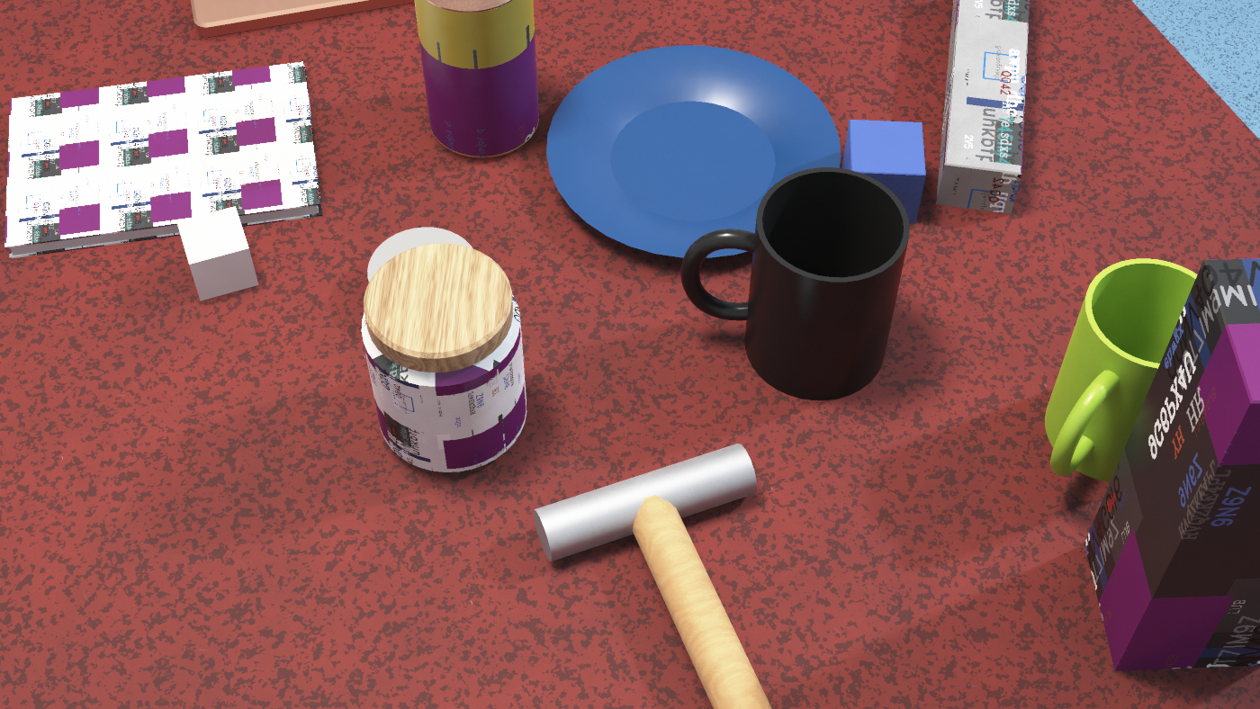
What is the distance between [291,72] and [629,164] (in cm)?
21.9

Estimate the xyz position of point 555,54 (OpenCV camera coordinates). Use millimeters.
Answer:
(-47, -188, 1071)

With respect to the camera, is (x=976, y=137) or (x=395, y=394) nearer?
(x=395, y=394)

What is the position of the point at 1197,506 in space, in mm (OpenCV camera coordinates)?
(232, 62, 698)

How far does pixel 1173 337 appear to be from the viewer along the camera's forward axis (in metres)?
0.720

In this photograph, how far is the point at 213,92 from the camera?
1.034 m

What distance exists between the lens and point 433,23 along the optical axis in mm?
936

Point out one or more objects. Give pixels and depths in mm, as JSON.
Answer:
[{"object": "block", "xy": [218, 253], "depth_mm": 927}, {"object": "mug", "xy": [801, 309], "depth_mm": 853}]

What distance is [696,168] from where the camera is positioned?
100.6cm

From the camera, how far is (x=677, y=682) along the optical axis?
810 mm

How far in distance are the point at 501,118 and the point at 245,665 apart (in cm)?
35.2

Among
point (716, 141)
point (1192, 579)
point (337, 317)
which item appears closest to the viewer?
point (1192, 579)

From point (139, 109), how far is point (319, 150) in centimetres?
11.2

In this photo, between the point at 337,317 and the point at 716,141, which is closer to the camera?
the point at 337,317

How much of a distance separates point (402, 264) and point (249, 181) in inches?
7.80

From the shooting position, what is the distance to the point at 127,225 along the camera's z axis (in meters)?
0.969

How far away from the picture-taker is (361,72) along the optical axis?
1060mm

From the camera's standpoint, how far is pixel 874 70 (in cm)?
106.3
